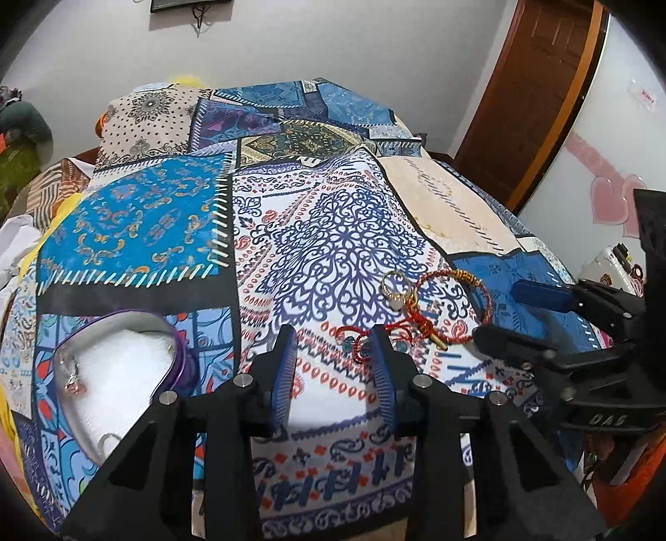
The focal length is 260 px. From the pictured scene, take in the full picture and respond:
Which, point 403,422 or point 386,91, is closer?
point 403,422

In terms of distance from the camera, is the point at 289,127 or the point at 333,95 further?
the point at 333,95

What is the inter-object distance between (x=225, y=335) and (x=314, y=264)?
75 mm

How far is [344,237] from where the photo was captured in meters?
0.17

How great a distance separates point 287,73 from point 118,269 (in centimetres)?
140.7

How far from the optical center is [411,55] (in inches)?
45.76

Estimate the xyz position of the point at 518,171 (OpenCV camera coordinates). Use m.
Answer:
(1.289, -0.674, 1.343)

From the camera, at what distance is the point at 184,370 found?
114 mm

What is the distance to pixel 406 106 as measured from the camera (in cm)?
150.6

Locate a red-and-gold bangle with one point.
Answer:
(454, 274)

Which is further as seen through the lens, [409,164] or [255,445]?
[409,164]

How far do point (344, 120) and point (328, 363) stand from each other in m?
0.61

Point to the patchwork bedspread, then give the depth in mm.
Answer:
[333,233], 172 mm

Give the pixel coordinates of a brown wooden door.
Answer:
(537, 83)

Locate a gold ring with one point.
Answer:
(396, 301)

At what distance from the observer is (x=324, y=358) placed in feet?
0.40

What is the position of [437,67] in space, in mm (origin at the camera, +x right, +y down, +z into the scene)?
(731, -1414, 1270)

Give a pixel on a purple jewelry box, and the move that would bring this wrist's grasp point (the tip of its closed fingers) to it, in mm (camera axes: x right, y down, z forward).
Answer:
(183,354), offset (-81, 12, -14)

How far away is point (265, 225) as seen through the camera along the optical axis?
0.736 feet

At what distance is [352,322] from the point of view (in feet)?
0.44

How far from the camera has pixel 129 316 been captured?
0.12m

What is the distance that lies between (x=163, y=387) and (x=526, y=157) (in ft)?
6.54
